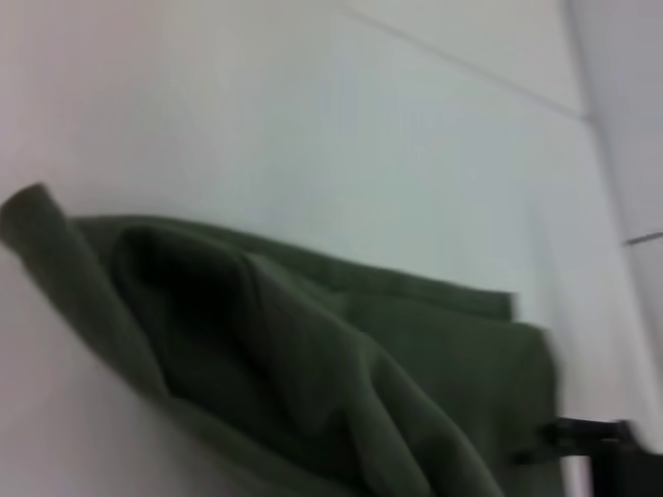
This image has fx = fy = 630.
(1) How far away from the viewer does pixel 40,459 sit, in mm? Roughly is fine.
Solution: 242
(2) How far away from the viewer does pixel 494,34 sit, in mm? Roughly is fine.
Solution: 752
(3) How far away from the viewer does pixel 140,189 sit, in mm? Roughly is fine.
Solution: 317
(4) How far away from the viewer does pixel 472,115 sit, in mm? Roughly is fine.
Solution: 646
(5) How far away from the viewer does pixel 288,178 sit, in mm? Roughly is fine.
Solution: 404
(6) How far away from the viewer does pixel 149,132 sit, in mm? Roughly is fine.
Solution: 331
(7) Say how far pixel 149,132 is from pixel 636,193. (Unit: mm) Roughly is fine.
Solution: 662
(8) Distance of pixel 636,193 from the lens, in mm? Roughly is fine.
Solution: 795
